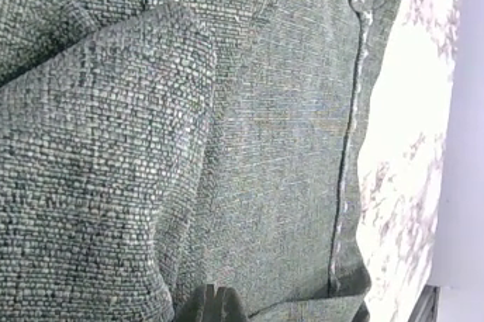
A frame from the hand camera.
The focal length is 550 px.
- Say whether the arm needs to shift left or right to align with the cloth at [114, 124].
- Left, judging by the image.
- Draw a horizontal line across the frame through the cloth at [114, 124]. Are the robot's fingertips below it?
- Yes.
